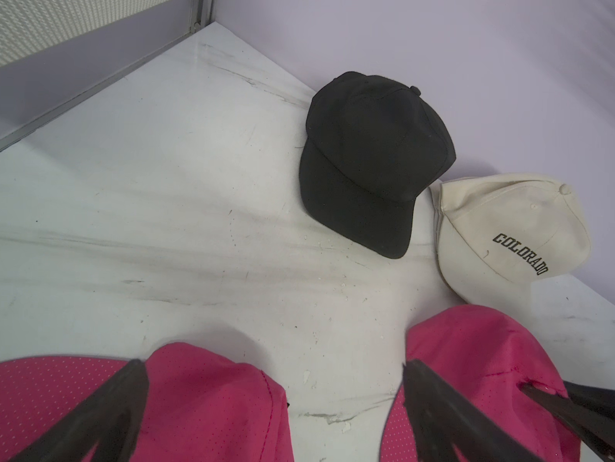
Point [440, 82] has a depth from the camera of 453 mm.
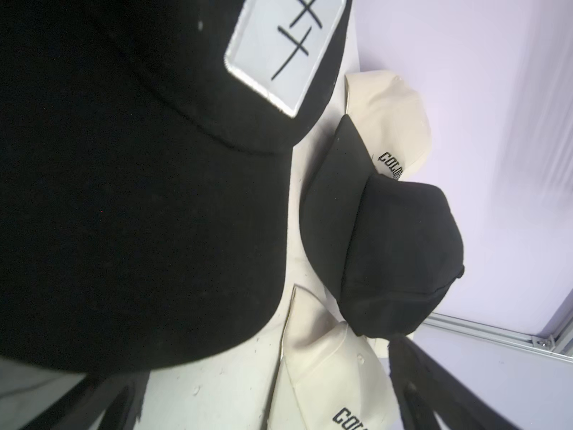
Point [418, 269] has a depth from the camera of 236 mm.
